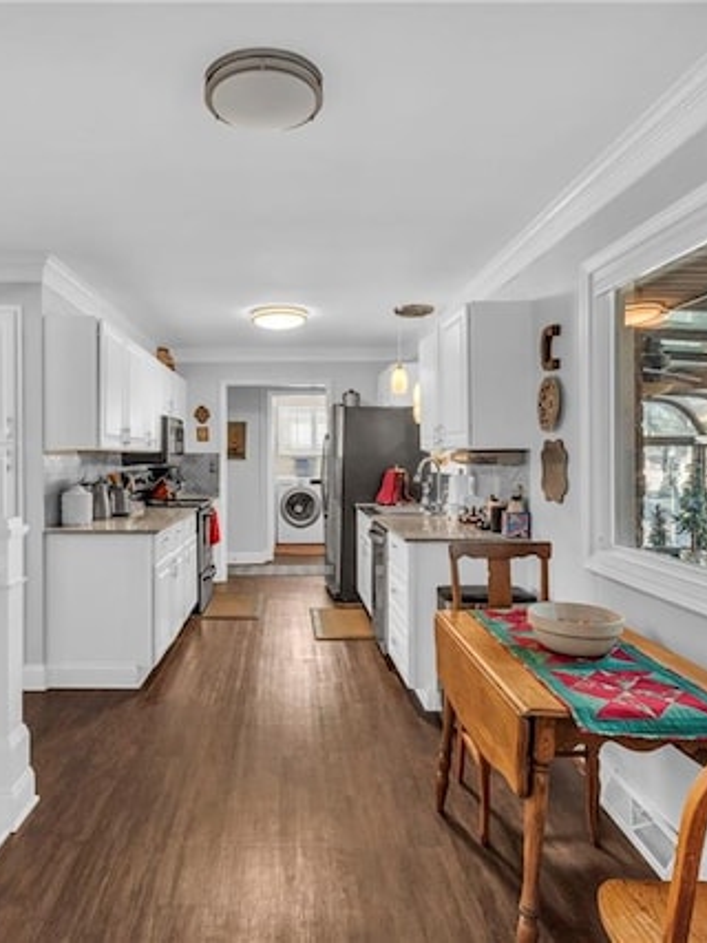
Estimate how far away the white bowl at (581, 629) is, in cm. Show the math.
Opposite edges: (527, 624), (623, 631)
True span: about 27.3 cm
Span in pixels = sqrt((623 - 527)^2 + (631 - 624)^2) = 96 px
Focal length: about 680 px
Depth = focal length * true span / span in pixels = 680 * 27.3 / 96 = 193.4 cm
